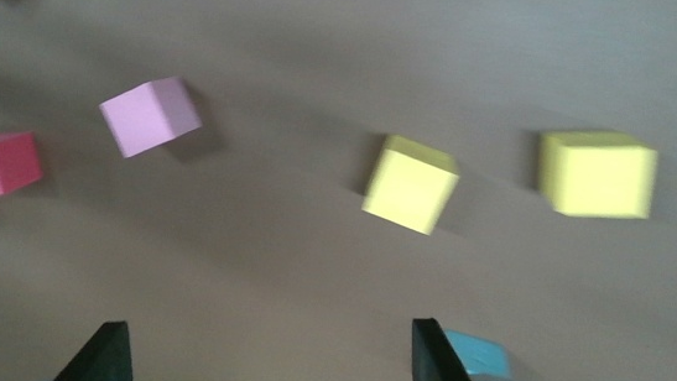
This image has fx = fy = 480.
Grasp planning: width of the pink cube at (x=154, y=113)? 6 cm
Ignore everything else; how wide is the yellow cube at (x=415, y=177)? 7 cm
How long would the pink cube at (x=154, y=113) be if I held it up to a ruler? 8 cm
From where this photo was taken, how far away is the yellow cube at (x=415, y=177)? 42 cm
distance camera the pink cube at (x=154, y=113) 46 cm
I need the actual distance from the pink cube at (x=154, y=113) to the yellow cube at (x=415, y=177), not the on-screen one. 25 cm
